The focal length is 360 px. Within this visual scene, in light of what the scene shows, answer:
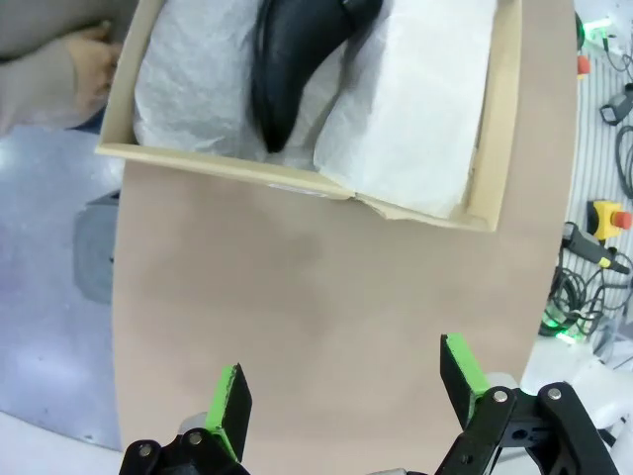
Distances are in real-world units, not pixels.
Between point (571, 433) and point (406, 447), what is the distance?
497 mm

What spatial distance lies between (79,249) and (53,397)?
38.65 inches

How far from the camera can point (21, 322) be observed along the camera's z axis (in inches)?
44.34

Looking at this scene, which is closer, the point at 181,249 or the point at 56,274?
the point at 181,249

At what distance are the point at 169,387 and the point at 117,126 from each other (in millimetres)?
311

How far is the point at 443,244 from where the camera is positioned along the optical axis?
43.1 cm

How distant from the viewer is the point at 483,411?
84 mm

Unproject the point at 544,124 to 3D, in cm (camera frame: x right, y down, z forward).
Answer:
(32.4, -19.4, 43.0)

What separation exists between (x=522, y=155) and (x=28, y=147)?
1566 mm

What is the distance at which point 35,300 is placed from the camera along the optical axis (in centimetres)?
112.5

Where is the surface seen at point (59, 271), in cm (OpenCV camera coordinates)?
(-102.4, 5.9, 112.6)

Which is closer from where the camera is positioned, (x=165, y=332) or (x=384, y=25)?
(x=384, y=25)

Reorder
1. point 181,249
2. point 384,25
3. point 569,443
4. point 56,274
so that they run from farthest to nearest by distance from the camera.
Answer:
point 56,274 → point 181,249 → point 384,25 → point 569,443

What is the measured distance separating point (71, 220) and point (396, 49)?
1.305 metres

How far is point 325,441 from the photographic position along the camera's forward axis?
0.457 metres

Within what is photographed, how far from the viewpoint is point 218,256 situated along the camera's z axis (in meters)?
0.381

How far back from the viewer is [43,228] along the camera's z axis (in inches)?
42.59

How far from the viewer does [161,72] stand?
0.844 feet

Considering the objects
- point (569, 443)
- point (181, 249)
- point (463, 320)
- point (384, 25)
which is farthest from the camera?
point (463, 320)

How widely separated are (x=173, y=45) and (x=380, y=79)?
0.589ft

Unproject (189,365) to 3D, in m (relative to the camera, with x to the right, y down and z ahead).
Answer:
(-0.162, 0.132, 0.398)

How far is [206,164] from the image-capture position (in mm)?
246

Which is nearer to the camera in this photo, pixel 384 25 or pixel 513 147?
pixel 384 25
